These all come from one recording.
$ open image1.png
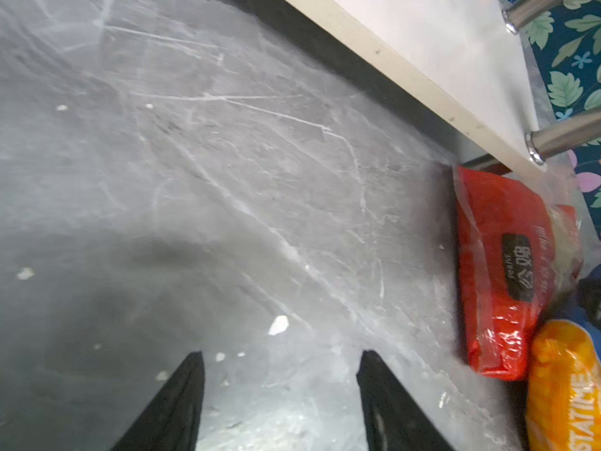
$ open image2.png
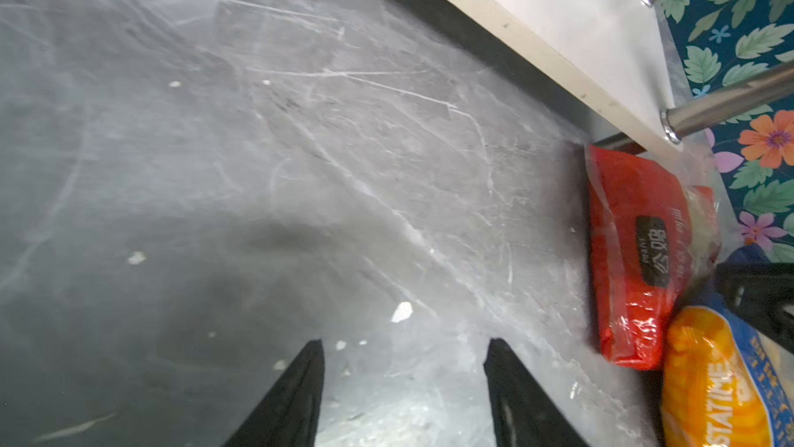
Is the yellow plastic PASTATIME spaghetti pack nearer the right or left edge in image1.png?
right
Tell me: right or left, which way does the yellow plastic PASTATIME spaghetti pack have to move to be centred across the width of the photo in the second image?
left
